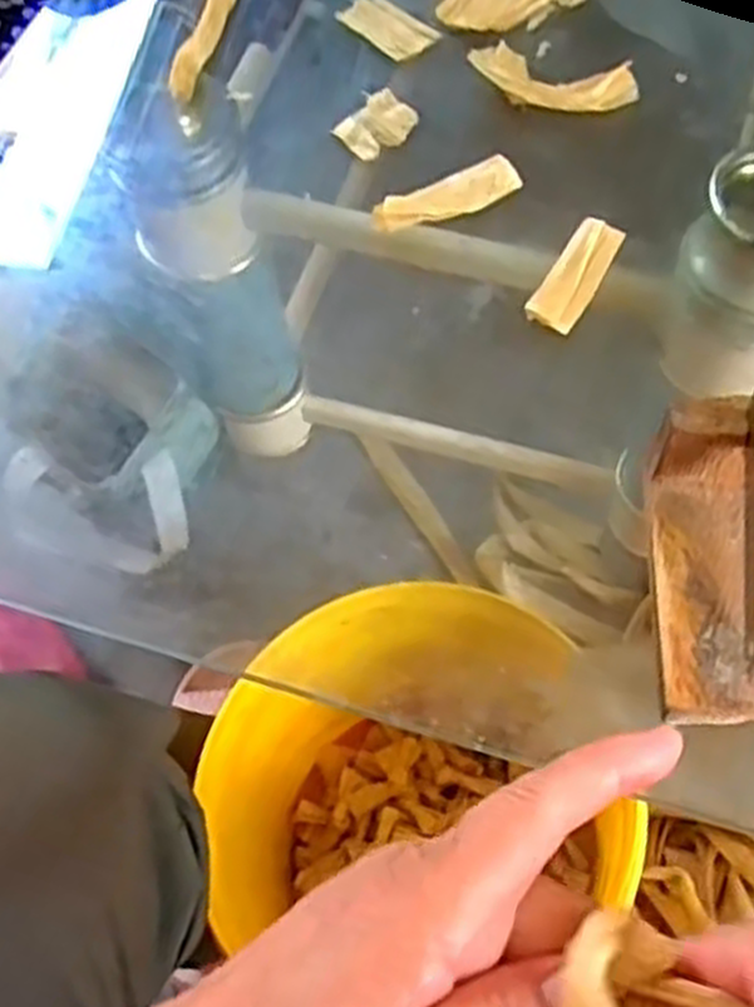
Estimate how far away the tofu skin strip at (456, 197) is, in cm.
46.0
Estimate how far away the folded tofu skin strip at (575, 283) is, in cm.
44.8
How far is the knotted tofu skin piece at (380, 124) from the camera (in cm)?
48.7
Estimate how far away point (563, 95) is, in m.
0.493
